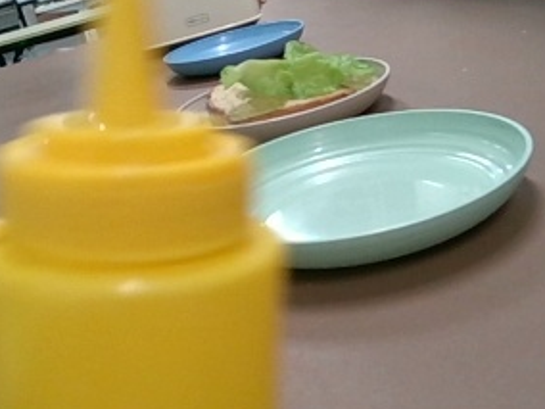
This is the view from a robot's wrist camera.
- Determine whether the point at [478, 350] is located at a distance greater than 29 in from the camera. Answer yes or no.
- No.
- distance from the point at [511, 27] to the point at [474, 310] in inches?
- 22.5 in.
- how far away is the point at [474, 310] from the camera in this shot
In inches, please.
- 12.6 in.
- Which is more close to camera, the point at [511, 27] or the point at [423, 298]?
- The point at [423, 298].
- Farther one, the point at [23, 246] or the point at [484, 287]?
- The point at [484, 287].
- what depth is the point at [108, 146] at
In inches, please.
- 3.9 in.
